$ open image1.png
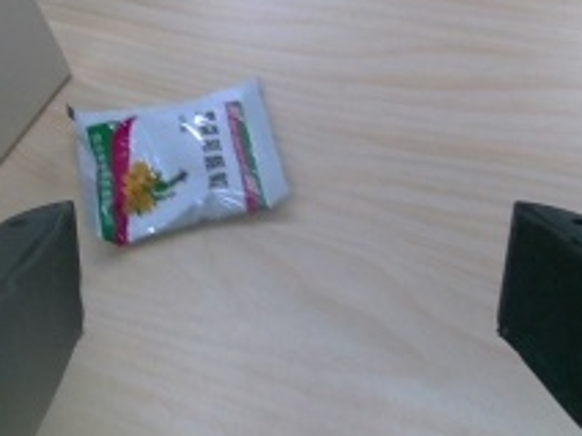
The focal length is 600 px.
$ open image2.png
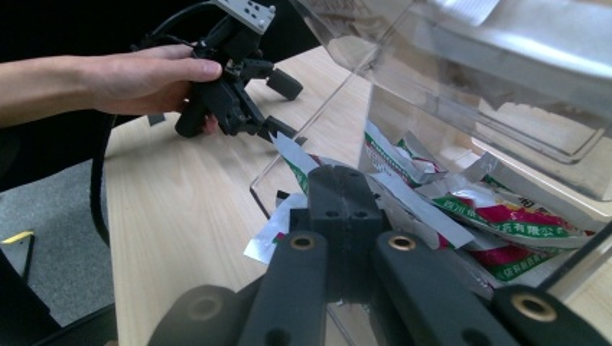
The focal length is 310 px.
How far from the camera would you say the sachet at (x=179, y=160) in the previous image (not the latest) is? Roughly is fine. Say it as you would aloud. twenty-two centimetres
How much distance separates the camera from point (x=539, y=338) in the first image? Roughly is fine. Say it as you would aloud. nine centimetres
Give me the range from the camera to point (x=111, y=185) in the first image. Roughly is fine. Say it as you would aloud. twenty-two centimetres
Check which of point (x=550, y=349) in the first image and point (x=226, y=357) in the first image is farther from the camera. point (x=226, y=357) in the first image
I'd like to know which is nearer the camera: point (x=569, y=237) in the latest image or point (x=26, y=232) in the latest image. point (x=569, y=237) in the latest image
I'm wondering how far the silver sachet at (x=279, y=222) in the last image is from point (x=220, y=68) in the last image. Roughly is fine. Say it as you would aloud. eighteen centimetres
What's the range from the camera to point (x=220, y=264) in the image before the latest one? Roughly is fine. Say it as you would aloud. twenty centimetres
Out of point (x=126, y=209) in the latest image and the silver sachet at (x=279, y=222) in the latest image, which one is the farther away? point (x=126, y=209) in the latest image
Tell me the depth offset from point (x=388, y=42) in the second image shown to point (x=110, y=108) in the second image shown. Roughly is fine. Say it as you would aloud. twenty-one centimetres
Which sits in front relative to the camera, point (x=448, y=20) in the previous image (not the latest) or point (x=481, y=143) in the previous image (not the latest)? point (x=481, y=143) in the previous image (not the latest)
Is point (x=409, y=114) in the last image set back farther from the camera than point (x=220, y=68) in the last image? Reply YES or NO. NO
